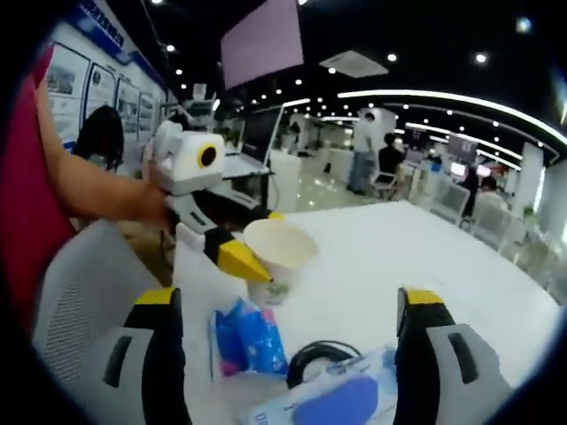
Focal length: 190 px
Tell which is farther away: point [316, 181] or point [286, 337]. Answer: Point [316, 181].
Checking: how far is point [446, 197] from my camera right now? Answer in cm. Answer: 158 centimetres.
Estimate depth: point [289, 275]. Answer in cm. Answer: 15 centimetres.
